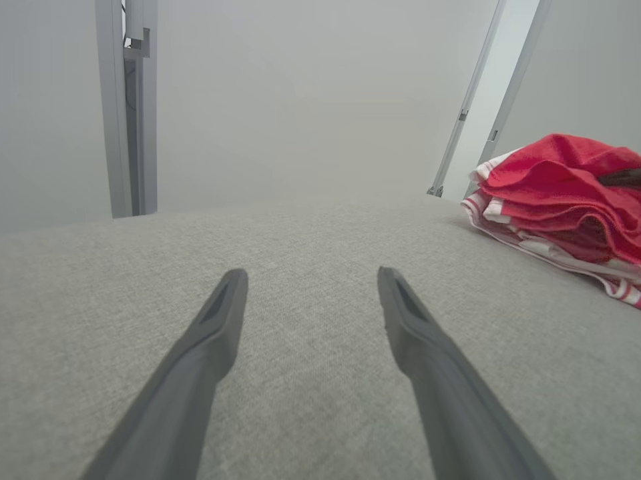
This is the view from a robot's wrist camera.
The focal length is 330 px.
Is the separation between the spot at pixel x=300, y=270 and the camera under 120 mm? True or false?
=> False.
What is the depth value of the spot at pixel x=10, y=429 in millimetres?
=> Approximately 85 mm.
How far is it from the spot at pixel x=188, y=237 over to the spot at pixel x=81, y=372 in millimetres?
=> Straight line: 118 mm.
